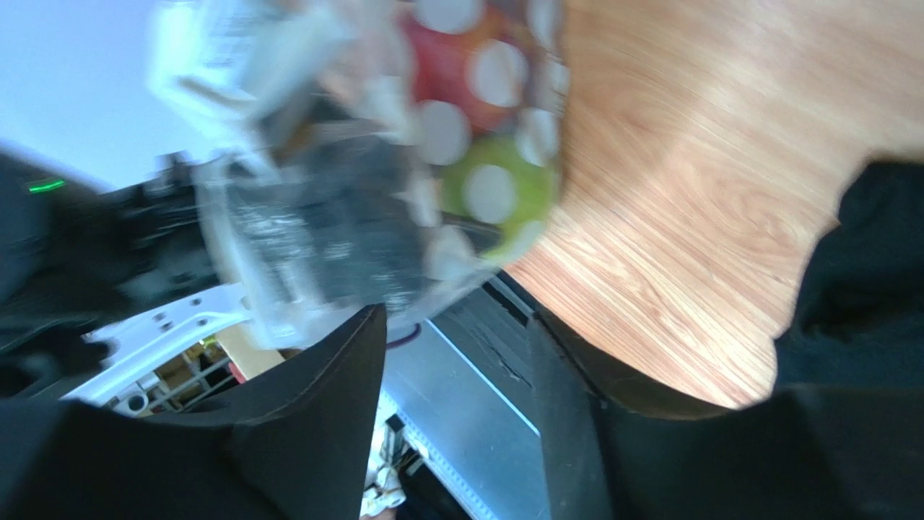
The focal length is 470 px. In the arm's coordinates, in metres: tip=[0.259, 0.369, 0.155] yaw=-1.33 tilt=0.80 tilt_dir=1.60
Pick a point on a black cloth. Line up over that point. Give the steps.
Black cloth: at (852, 341)
Spot straight below the gripper: (670, 149)
Offset right in the image ≈ 0.098 m
Offset up in the image ≈ -0.023 m
Image right, in the arm's axes = (cos(yaw), sin(yaw)) = (cos(-1.33), sin(-1.33)) = (0.238, -0.971)
Image up, in the arm's axes = (-sin(yaw), cos(yaw)) = (0.971, 0.238)
Move = offset right * image right + offset up * image up = 0.098 * (0.238, -0.971) + (-0.023) * (0.971, 0.238) = (0.001, -0.101) m
Goal = tip + move = (0.259, 0.369) + (0.001, -0.101) = (0.260, 0.268) m
Distance to move = sqrt(0.001^2 + (-0.101)^2) = 0.101 m
Lined up to begin with (within 0.02 m)? 0.101 >= 0.02, so no
